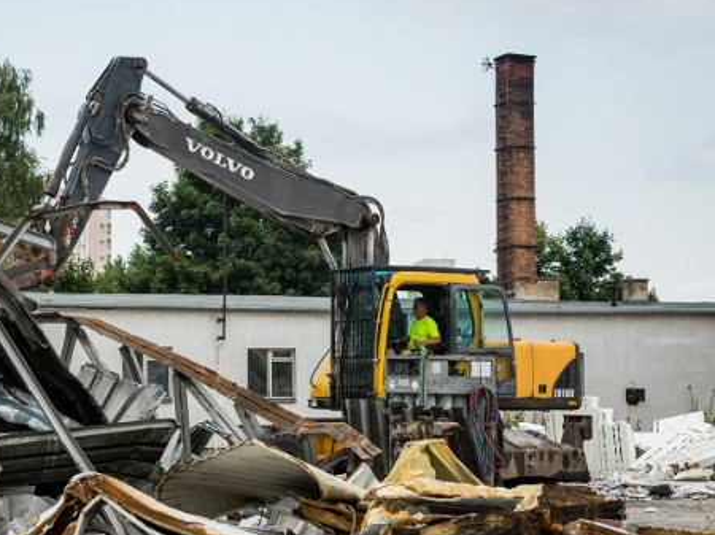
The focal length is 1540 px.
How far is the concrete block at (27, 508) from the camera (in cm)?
1221.9
